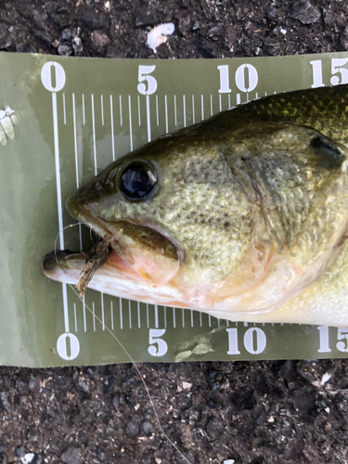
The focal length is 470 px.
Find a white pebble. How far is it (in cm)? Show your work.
Pixel: (160, 35)
Endpoints: (148, 45), (172, 22)
Size in the image = √((172 - 148)² + (45 - 22)²) = 33 px
Real size ≈ 1.8 cm
Depth = focal length × real size / size in the image = 470 × 1.8 / 33 = 25.6 cm
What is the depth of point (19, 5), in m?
0.25
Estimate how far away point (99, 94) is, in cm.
25.2
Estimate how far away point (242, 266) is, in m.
0.20
